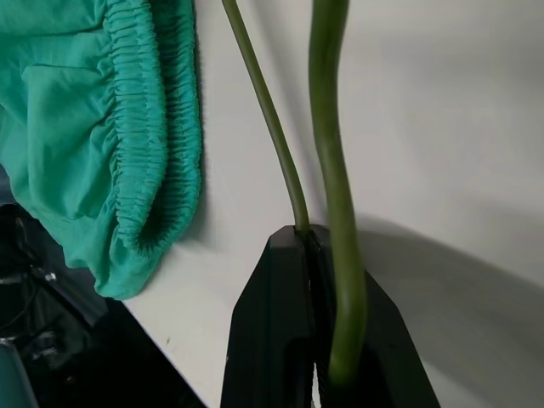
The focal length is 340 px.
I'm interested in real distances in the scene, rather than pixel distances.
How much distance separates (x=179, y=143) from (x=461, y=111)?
0.268ft

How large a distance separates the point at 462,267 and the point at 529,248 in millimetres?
13

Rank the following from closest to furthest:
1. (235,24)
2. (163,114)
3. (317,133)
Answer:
(317,133), (235,24), (163,114)

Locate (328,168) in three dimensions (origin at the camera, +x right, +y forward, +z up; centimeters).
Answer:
(1.0, 5.6, 0.6)

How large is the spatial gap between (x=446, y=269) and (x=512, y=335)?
0.019 m

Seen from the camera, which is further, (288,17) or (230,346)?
(288,17)

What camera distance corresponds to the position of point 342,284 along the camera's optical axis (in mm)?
59

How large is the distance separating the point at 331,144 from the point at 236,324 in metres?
0.037

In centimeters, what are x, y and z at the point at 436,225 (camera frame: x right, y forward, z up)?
(3.8, 7.6, -0.5)

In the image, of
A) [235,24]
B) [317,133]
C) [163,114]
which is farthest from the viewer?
[163,114]

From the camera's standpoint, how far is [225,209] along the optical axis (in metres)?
0.118

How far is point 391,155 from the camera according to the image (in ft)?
0.255

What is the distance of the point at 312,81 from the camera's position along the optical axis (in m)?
0.054

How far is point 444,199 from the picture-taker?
7.4 centimetres

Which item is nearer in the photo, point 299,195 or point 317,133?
point 317,133

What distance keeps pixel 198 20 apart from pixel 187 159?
0.140 ft

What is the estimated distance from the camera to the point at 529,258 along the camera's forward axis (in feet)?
0.223

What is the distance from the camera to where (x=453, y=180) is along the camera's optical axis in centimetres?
7.2

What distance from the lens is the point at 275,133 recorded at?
0.082m

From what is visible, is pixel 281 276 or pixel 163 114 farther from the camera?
pixel 163 114

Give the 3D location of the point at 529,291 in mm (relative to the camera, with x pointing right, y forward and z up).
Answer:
(54, 69, -18)

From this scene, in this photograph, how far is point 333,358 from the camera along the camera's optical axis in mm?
60

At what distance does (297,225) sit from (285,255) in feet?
0.040
